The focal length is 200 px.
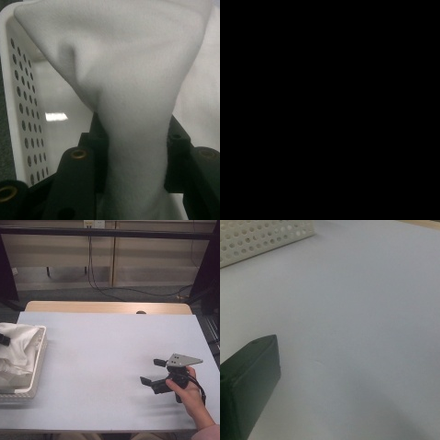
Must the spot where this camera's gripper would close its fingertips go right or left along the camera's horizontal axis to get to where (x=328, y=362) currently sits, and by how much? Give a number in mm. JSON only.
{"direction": "left", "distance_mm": 21}

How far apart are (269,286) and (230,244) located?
12.7 centimetres

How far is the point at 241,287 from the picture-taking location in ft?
1.04

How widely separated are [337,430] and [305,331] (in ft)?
0.37

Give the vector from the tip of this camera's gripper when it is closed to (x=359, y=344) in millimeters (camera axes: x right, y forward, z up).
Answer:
(10, 85, -8)

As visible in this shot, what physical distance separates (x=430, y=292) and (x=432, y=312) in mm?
38

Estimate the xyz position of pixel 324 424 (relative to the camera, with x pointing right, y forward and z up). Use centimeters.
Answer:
(-0.3, 14.9, -7.0)

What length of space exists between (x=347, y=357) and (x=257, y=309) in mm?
145

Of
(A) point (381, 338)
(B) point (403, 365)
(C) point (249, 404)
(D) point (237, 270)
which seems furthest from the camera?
(D) point (237, 270)

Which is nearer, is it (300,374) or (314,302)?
(300,374)

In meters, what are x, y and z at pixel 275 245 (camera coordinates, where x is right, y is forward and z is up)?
(-0.105, 0.400, 0.166)

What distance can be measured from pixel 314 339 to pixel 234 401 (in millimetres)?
150

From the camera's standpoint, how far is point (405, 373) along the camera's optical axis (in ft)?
0.54

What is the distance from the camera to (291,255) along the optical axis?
376mm

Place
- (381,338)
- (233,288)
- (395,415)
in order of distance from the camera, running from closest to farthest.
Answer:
(395,415) → (381,338) → (233,288)

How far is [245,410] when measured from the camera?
6.9 centimetres

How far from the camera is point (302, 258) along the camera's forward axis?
1.181 feet

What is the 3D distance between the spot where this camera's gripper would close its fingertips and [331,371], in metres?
0.08

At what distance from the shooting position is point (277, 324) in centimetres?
24.0

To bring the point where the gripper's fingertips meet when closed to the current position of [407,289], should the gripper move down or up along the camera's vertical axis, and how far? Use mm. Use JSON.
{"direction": "up", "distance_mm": 58}

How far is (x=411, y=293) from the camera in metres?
0.24

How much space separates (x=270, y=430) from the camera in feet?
0.51

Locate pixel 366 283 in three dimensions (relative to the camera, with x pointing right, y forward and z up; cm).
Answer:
(5.0, 26.9, 6.3)

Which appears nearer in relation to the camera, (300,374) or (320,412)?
(320,412)

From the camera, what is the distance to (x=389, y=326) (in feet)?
0.67

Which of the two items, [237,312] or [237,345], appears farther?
[237,312]

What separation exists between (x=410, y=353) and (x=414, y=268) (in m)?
0.16
